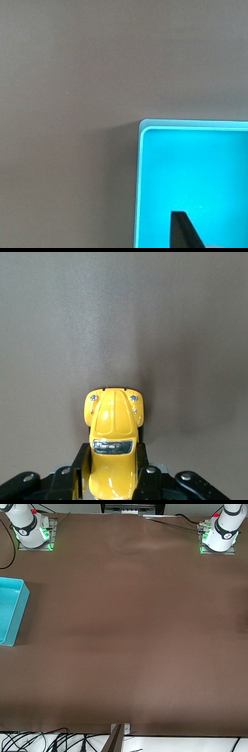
the bin near (x=226, y=128) distance along gripper axis - 23.3 centimetres.
planar gripper move to the bin near (x=226, y=128) - Right 17.5 centimetres, then up 0.8 centimetres.
